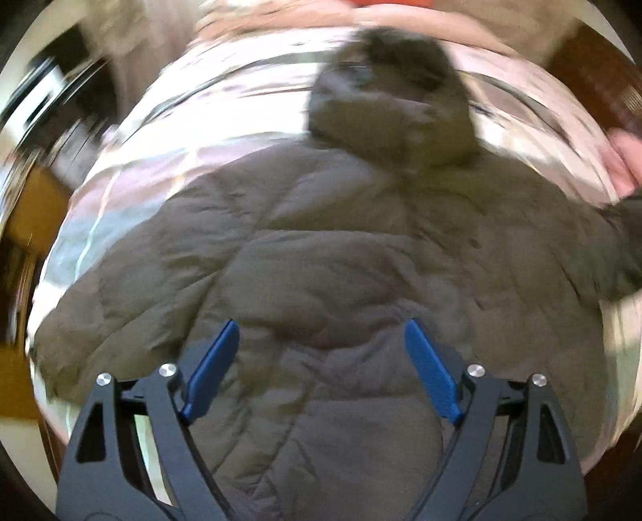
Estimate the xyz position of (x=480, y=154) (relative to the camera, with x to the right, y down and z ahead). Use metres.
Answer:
(0.225, -0.145, 0.274)

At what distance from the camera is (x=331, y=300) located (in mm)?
228

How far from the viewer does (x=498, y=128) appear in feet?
1.128

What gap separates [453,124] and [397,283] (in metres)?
0.204

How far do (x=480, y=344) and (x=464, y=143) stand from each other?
0.784 ft

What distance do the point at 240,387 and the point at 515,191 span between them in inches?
16.93

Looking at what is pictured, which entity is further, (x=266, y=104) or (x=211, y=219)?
(x=266, y=104)

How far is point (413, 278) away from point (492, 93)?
567 millimetres

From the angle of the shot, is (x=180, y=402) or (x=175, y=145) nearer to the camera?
(x=180, y=402)

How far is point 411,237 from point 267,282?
6.22 inches

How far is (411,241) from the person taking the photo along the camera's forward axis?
10.00 inches

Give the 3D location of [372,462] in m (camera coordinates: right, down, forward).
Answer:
(0.046, 0.185, 0.161)

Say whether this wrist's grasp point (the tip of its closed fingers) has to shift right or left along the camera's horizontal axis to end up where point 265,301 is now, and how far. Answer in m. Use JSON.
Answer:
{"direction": "left", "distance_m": 0.052}

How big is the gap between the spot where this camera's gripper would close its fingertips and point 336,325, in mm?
95

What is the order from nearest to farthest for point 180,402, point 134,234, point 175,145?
point 180,402
point 134,234
point 175,145

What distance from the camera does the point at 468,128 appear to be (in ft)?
0.789

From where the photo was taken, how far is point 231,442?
16.9 cm

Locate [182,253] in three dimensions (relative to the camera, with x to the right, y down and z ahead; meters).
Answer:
(-0.152, -0.003, 0.243)

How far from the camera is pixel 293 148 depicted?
29.9 cm

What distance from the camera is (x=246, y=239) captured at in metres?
0.250

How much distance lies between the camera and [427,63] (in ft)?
0.997

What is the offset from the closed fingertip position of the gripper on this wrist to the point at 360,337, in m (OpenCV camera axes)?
(0.036, 0.039, 0.086)

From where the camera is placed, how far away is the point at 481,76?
1.433 ft

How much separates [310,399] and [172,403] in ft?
0.543

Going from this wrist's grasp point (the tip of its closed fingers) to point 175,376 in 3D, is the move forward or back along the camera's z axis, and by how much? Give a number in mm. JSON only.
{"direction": "back", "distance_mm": 66}

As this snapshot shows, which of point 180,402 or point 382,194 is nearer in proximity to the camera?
point 180,402

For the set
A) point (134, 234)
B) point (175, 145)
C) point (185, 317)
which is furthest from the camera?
point (175, 145)
